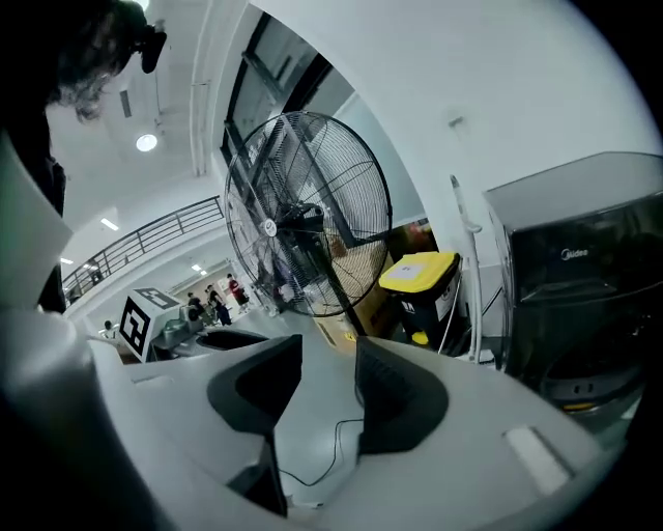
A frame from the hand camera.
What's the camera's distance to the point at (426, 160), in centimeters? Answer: Around 68.4 cm.
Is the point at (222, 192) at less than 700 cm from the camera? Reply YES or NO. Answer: YES
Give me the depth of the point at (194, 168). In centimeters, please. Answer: 330.4 cm, roughly.
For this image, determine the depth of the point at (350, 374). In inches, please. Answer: Around 38.6 in.
